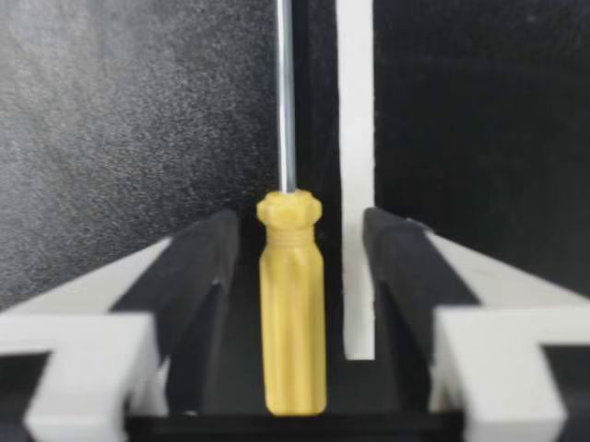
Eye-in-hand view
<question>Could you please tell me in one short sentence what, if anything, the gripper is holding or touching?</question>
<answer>The gripper doesn't appear to be holding anything, as its open fingers are on either side of the yellow-handled tool.</answer>
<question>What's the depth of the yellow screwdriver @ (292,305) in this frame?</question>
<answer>14.2 cm</answer>
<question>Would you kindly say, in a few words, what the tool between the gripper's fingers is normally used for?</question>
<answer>Turning screws</answer>
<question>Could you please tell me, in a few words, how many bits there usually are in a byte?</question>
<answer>Eight bits</answer>
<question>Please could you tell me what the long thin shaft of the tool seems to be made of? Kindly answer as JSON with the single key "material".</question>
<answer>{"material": "metal"}</answer>
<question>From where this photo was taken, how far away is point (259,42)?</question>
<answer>15.8 cm</answer>
